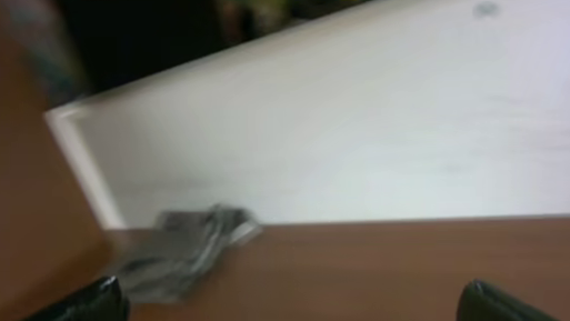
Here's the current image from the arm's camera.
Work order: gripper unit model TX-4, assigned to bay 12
Depth difference? pixel (232, 191) vs. pixel (403, 227). Answer in inches. Number only.
=> 7.2
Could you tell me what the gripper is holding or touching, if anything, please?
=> The gripper does not appear to be holding or touching anything.
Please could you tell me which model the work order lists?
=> The work order lists model TX-4.
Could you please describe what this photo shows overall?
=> The photo is a blurry view of a brown surface with a crumpled grey cloth lying on its left side. A plain white wall or panel stands behind it, with a dark area above at the upper left. Two dark gripper tips show at the bottom edge.
What's the depth of the point at (179, 257) in this frame (inches)? Number only.
=> 27.6
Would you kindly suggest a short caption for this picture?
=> Grey cloth on a brown surface
